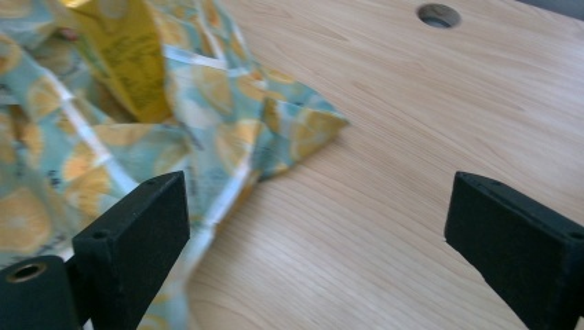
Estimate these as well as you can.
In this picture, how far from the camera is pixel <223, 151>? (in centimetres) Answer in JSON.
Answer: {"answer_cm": 18.6}
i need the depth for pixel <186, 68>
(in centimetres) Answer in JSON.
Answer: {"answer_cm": 19.5}
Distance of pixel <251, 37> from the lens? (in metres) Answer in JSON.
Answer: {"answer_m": 0.313}
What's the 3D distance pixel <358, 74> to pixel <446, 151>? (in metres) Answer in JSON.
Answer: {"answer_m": 0.107}
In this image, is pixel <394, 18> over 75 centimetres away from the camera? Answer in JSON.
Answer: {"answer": false}
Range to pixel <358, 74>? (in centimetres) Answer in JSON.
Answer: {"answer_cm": 28.5}
